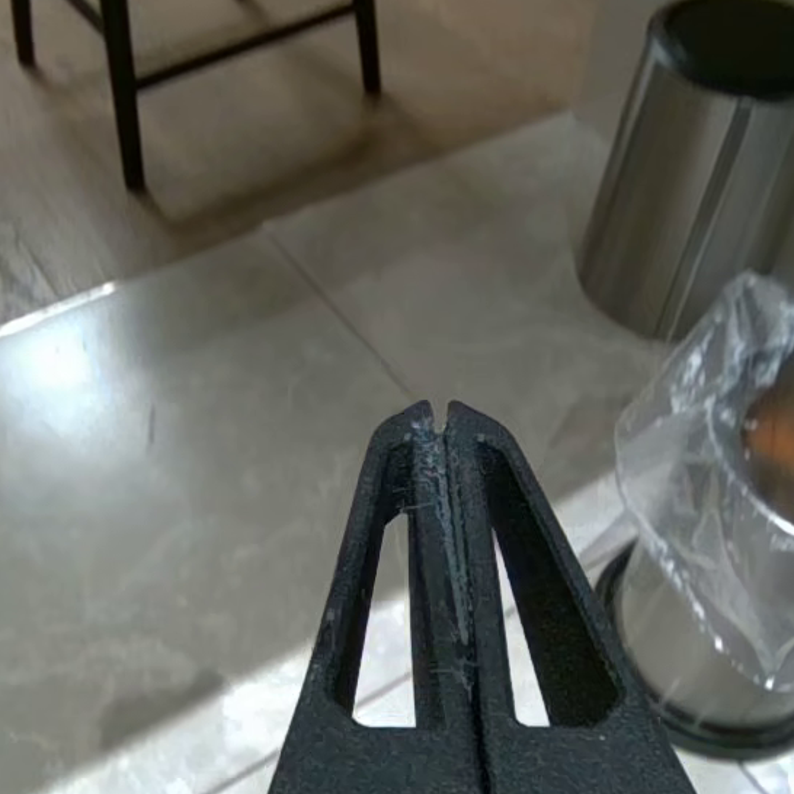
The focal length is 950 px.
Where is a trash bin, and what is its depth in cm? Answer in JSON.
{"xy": [748, 63], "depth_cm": 90.6}
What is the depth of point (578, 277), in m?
1.21
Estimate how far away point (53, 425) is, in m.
1.04
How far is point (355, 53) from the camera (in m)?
1.53
